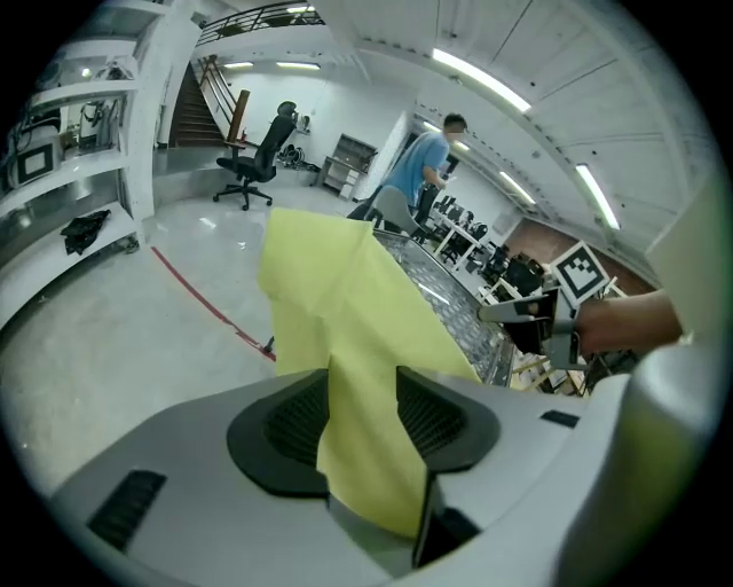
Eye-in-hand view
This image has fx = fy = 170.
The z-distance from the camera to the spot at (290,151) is 266.6 cm.
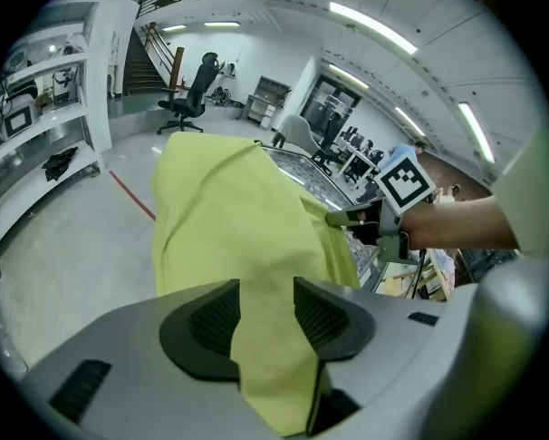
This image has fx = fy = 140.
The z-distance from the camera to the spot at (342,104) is 422.7 cm.
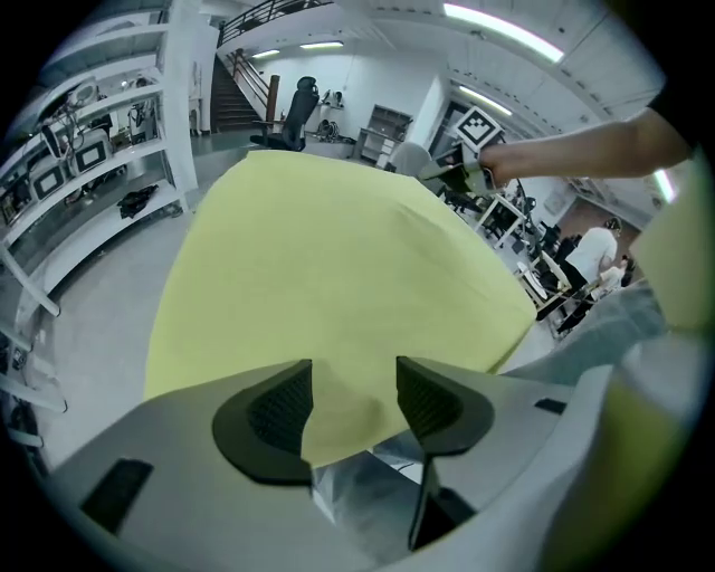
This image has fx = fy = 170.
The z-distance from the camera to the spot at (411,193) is 46.2 cm.
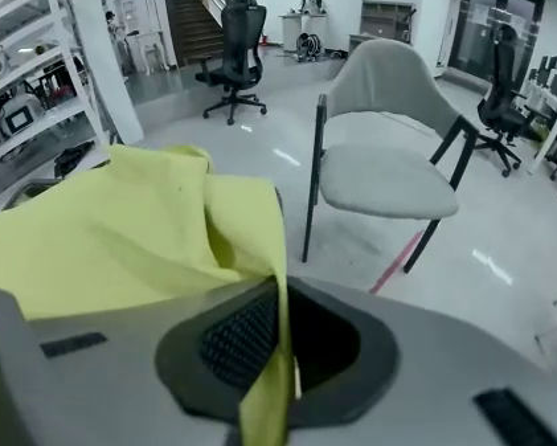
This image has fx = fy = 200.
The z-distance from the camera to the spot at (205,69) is 135.0 cm.
